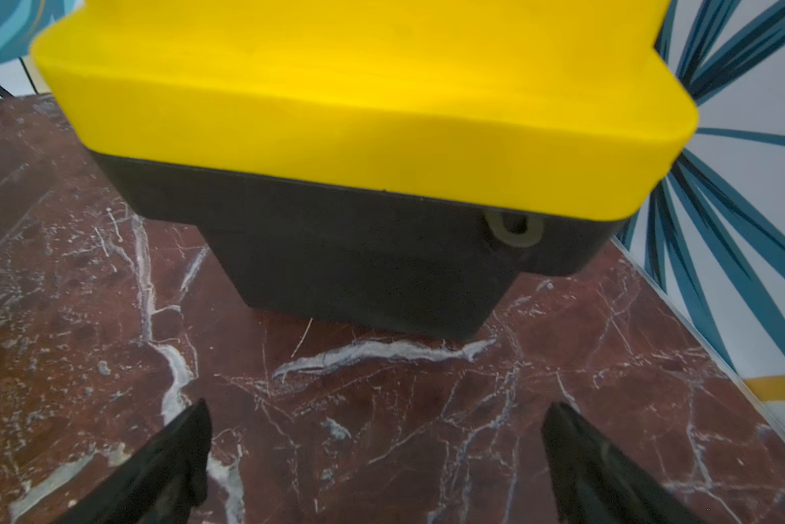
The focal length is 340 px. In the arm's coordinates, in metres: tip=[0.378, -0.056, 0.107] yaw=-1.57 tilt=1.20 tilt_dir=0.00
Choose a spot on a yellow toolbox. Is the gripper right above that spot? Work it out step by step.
Yellow toolbox: at (360, 84)
Where the gripper would land: (366, 478)
Gap right in the picture: about -0.004 m
Gap up in the picture: about 0.050 m
Picture right, in the arm's axes = (cos(yaw), sin(yaw)) = (cos(-1.57), sin(-1.57)) = (0.001, -1.000)
Picture up, in the arm's axes = (-sin(yaw), cos(yaw)) = (1.000, 0.001)
Move = gap right * picture right + gap up * picture up = -0.004 * (0.001, -1.000) + 0.050 * (1.000, 0.001) = (0.050, 0.004) m
Goal = tip + move = (0.378, -0.056) + (0.050, 0.004) = (0.428, -0.052) m
Distance to move = sqrt(0.050^2 + 0.004^2) = 0.050 m
Lined up (within 0.02 m)? 0.050 >= 0.02, so no
